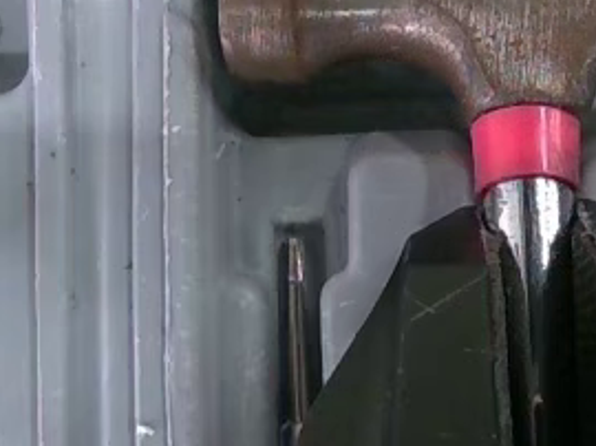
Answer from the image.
Which object has the greater depth, pixel x=385, y=352 or pixel x=111, y=272? Answer in JSON.
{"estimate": "pixel x=111, y=272"}
How far away does pixel x=120, y=137 sit from the point where this was shot, in cm? Round it. Answer in JSON.
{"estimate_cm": 11}
Next, the distance between pixel x=241, y=160 and pixel x=226, y=433. (Unit: cm) Round it. Answer in JSON.
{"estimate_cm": 3}
How far apart, point to point, are pixel x=111, y=272 and pixel x=385, y=352, in cm? Round it. Answer in JSON.
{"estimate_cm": 4}
Between pixel x=120, y=137 and pixel x=221, y=363, what's the distance, in cm? Round it. Answer in JSON.
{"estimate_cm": 3}
distance from camera to pixel x=241, y=160, in cm? Round it. Answer in JSON.
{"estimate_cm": 11}
Report the depth value at pixel x=221, y=363. (Unit: cm) Round it. Answer in JSON.
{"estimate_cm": 11}
